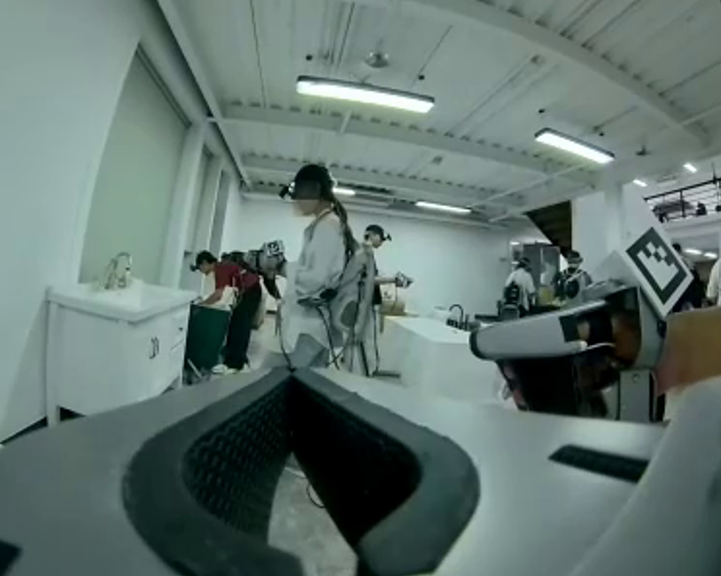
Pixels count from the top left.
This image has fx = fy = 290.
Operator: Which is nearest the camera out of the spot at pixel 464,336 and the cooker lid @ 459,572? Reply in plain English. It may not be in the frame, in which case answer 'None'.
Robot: None
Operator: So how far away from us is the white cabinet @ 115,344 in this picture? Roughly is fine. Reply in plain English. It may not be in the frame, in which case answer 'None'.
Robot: The distance between the camera and the white cabinet @ 115,344 comes out to 1.1m.
